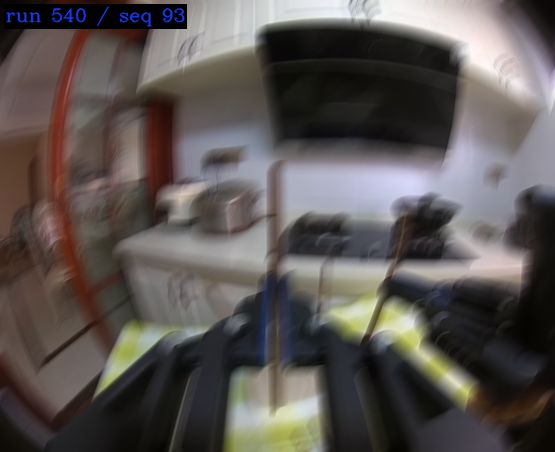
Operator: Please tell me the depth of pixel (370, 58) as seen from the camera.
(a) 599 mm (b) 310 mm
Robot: (a)
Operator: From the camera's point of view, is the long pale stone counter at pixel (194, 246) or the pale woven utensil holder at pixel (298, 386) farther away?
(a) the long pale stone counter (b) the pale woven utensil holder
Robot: (a)
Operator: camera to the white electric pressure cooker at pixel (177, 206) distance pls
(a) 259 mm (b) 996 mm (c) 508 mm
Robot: (b)
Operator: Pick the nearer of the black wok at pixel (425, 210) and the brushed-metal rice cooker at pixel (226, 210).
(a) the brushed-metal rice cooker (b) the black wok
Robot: (b)
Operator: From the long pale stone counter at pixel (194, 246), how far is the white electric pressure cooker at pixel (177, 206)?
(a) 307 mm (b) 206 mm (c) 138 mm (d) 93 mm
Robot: (a)
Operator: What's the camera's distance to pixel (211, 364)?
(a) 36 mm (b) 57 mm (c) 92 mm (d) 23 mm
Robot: (b)
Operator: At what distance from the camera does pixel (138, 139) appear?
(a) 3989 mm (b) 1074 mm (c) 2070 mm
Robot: (b)
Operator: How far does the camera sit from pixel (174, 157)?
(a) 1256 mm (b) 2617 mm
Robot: (a)
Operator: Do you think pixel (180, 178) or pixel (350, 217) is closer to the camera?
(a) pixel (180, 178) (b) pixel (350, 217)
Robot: (b)
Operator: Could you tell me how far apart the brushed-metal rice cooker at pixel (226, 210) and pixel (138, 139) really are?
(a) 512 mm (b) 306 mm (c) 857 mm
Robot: (c)
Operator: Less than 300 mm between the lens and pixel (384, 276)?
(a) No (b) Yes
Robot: (a)
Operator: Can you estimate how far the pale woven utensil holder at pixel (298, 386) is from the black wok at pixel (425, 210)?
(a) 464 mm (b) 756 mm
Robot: (b)
